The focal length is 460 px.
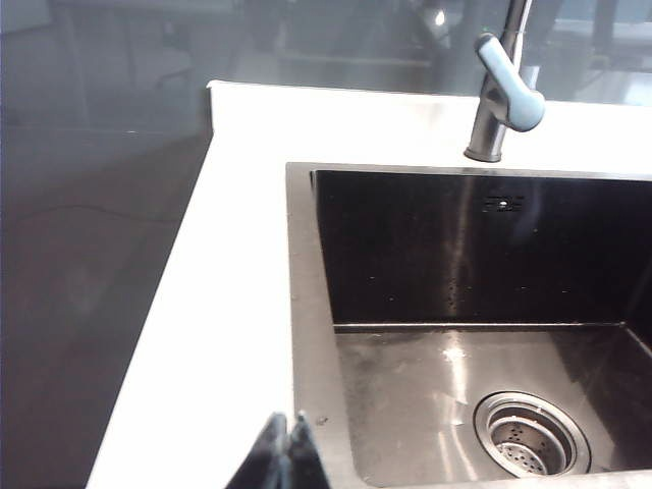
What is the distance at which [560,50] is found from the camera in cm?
59.9

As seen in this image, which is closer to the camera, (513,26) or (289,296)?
(289,296)

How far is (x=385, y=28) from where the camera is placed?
56.5 cm

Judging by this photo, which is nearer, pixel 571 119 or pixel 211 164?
pixel 211 164

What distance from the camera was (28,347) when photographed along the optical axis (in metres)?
0.732

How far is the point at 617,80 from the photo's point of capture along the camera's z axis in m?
0.628

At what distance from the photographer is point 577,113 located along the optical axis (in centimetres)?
62.4

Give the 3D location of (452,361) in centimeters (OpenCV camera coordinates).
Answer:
(13.9, 13.7, 54.7)

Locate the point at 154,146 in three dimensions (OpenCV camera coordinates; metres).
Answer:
(-0.235, -0.129, 0.604)

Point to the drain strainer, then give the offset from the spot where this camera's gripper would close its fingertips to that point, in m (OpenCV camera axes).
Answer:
(530, 435), offset (0.209, 0.157, 0.381)

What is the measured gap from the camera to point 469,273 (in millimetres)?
565

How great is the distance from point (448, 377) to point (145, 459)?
0.401m

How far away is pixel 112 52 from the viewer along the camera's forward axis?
1.797ft

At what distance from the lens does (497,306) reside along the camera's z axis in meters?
0.593

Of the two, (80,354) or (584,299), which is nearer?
(584,299)

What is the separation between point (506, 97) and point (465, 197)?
11.0 centimetres

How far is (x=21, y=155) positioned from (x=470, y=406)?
0.621 metres

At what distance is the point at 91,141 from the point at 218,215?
0.318 meters
